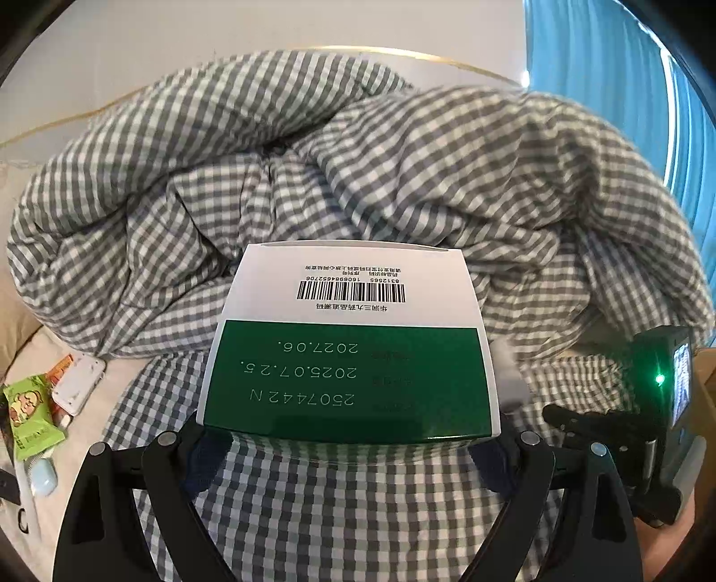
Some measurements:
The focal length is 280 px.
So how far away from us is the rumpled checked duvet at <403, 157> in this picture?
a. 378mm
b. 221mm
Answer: b. 221mm
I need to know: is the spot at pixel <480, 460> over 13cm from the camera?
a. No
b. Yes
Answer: a. No
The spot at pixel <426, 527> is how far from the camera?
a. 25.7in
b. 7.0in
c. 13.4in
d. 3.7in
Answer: b. 7.0in
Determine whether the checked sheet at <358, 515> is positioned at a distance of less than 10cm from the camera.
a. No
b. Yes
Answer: a. No
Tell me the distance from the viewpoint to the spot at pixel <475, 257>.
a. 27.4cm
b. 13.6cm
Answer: a. 27.4cm
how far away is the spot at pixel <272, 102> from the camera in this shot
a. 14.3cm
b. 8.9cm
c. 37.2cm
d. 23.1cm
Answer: d. 23.1cm
